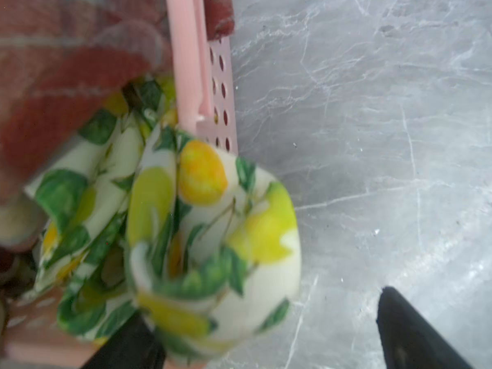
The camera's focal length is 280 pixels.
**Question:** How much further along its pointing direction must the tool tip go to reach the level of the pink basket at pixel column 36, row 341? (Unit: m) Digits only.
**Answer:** 0.014

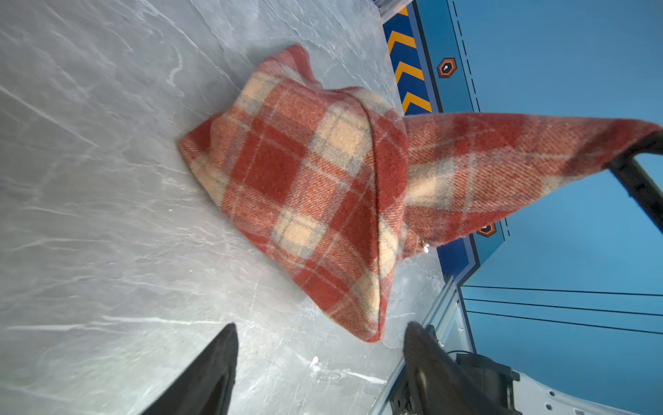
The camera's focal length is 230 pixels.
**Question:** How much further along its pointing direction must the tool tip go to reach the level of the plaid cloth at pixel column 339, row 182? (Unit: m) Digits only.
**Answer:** 0.109

